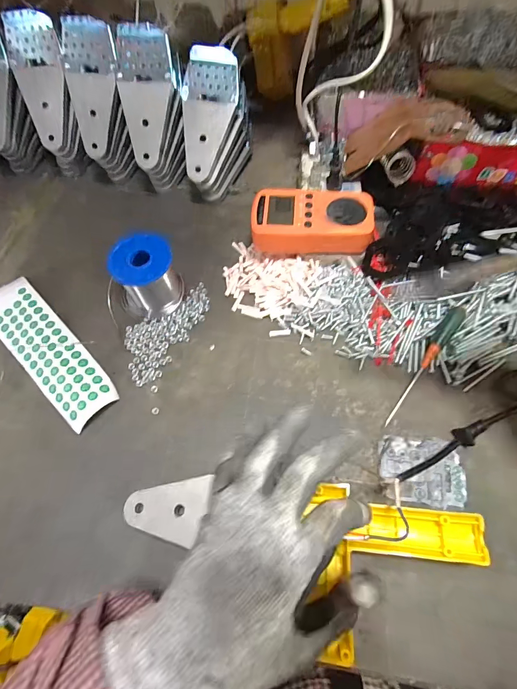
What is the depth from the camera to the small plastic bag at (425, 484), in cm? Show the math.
Edges: (379, 472), (465, 472)
Real size across the line of sight ≈ 7.8 cm
Apparent size = 465 - 379 = 86 px
Focal length ≈ 350 px
Depth = focal length × real size / apparent size = 350 × 7.8 / 86 = 31.7 cm
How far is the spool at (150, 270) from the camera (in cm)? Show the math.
Edges: (130, 235), (158, 316)
Real size across the line of sight ≈ 9.5 cm
Apparent size = √((158 - 130)² + (316 - 235)²) = 86 px
Depth = focal length × real size / apparent size = 350 × 9.5 / 86 = 38.7 cm
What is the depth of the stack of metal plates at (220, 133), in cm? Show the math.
Edges: (208, 45), (219, 200)
Real size across the line of sight ≈ 19.9 cm
Apparent size = √((219 - 208)² + (200 - 45)²) = 155 px
Depth = focal length × real size / apparent size = 350 × 19.9 / 155 = 44.9 cm
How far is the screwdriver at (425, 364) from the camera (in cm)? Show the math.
Edges: (465, 311), (384, 423)
Real size across the line of sight ≈ 13.9 cm
Apparent size = √((465 - 384)² + (423 - 311)²) = 138 px
Depth = focal length × real size / apparent size = 350 × 13.9 / 138 = 35.3 cm
